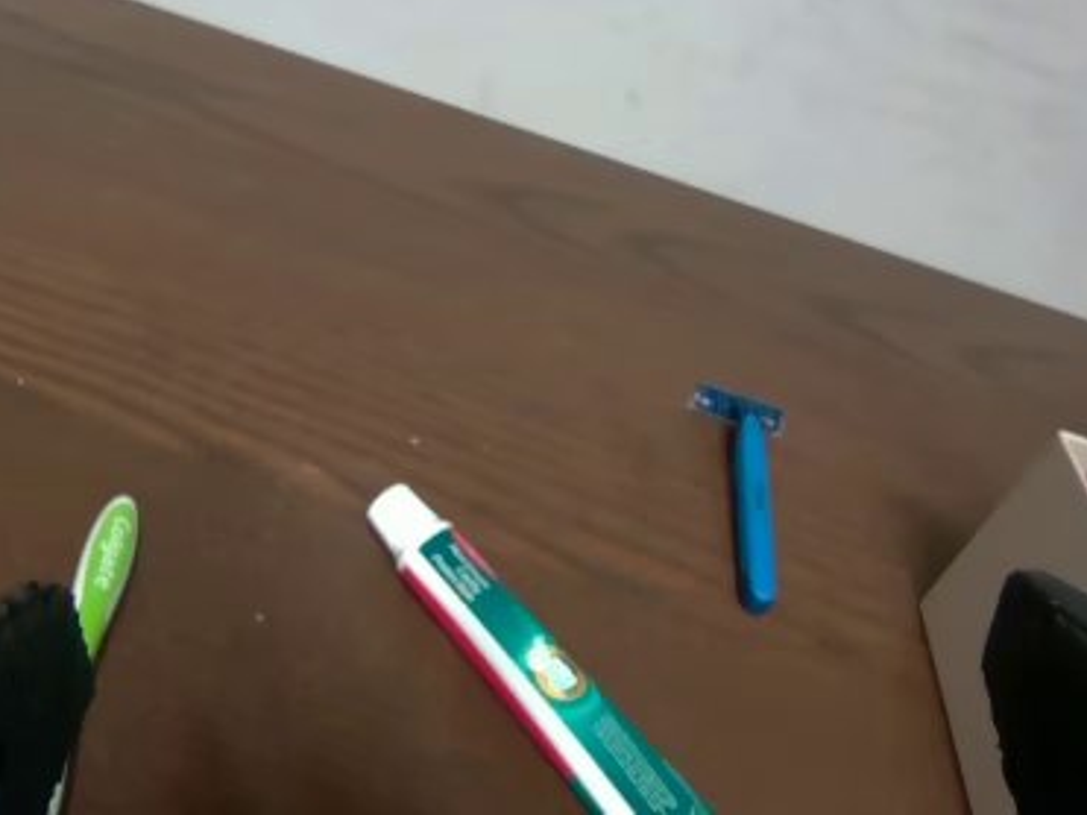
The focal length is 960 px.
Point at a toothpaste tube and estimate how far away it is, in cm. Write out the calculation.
Position in the image: (522, 669)
Endpoints: (501, 696), (555, 646)
Apparent size = √((555 - 501)² + (696 - 646)²) = 74 px
True size ≈ 2.0 cm
Distance from the camera = focal length × true size / apparent size = 960 × 2.0 / 74 = 25.9 cm
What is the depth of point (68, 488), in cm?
28.9
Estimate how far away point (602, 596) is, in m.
0.316
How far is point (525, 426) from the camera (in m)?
0.377
